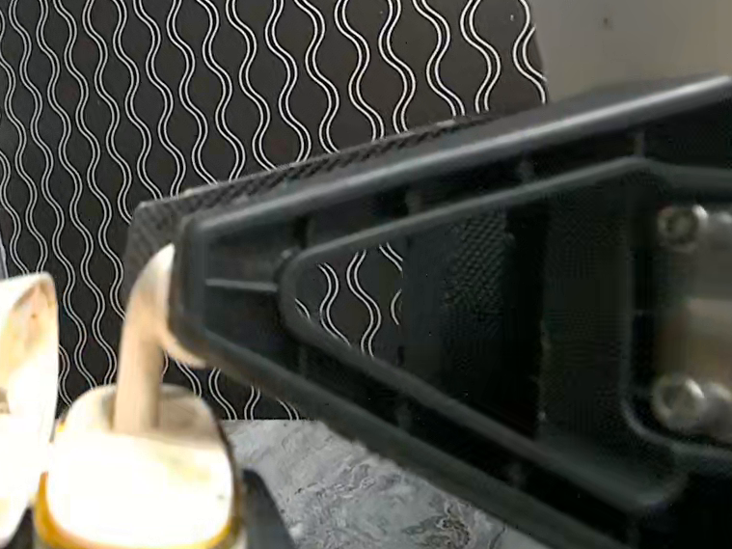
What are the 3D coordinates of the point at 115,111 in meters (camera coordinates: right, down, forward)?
(-0.330, -0.201, 0.810)

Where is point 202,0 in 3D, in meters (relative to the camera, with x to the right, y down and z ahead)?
(-0.193, -0.313, 0.745)

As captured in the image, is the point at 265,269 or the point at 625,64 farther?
the point at 625,64

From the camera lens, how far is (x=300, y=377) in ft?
0.27

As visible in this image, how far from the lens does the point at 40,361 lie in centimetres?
7.6

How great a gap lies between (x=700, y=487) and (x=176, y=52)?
2.540 ft

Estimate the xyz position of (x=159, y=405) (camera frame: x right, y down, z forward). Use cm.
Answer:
(-2.5, 1.5, 8.0)

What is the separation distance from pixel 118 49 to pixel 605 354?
818 millimetres

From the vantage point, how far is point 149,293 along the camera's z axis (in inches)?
3.18

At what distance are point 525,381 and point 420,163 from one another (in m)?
0.04

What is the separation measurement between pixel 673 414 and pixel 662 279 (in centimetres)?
1.6

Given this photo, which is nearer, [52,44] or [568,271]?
[568,271]

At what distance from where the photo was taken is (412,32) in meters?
0.72

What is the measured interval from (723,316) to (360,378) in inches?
1.80

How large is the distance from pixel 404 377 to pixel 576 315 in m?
0.03

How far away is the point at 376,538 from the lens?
1.998ft

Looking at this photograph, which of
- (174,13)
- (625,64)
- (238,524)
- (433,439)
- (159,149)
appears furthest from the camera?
(159,149)

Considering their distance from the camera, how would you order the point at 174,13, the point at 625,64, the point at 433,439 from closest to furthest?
the point at 433,439, the point at 625,64, the point at 174,13

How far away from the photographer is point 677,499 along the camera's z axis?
10.3 centimetres

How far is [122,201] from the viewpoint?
0.84 m

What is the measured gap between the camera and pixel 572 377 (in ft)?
0.35

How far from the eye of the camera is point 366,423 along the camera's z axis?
0.09m

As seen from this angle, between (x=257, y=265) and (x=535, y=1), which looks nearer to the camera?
(x=257, y=265)
